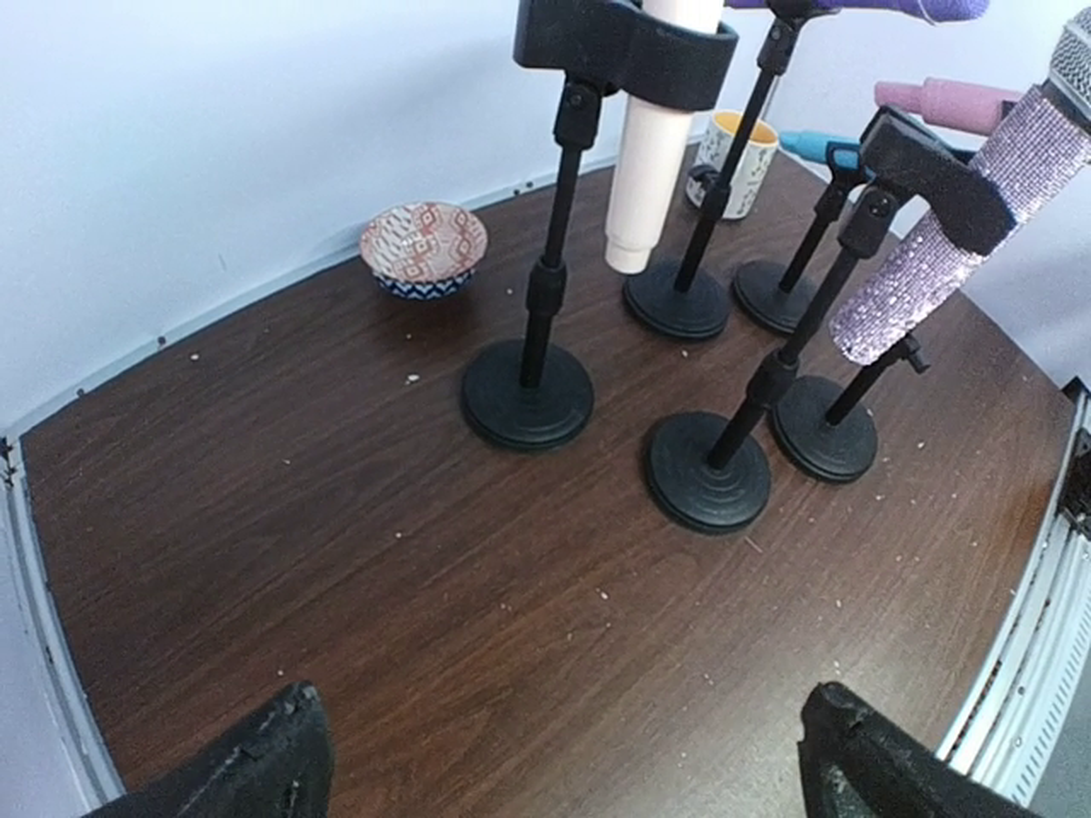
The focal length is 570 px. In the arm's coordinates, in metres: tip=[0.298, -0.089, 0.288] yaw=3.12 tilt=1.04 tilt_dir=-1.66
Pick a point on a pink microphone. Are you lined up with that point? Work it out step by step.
Pink microphone: at (1025, 137)
Where the gripper would land if it went straight down: (514, 763)
Gap right in the picture: about 0.188 m
Gap up in the picture: about 0.186 m
Picture right, in the arm's axes = (cos(yaw), sin(yaw)) = (cos(3.12), sin(3.12)) = (-1.000, 0.022)
Picture up, in the arm's axes = (-sin(yaw), cos(yaw)) = (-0.022, -1.000)
Move = gap right * picture right + gap up * picture up = 0.188 * (-1.000, 0.022) + 0.186 * (-0.022, -1.000) = (-0.192, -0.182) m
New position = tip + move = (0.298, -0.089) + (-0.192, -0.182) = (0.106, -0.271) m
Length of the move = sqrt((-0.192)^2 + (-0.182)^2) = 0.265 m
Lined up (within 0.02 m)? 0.265 >= 0.02, so no
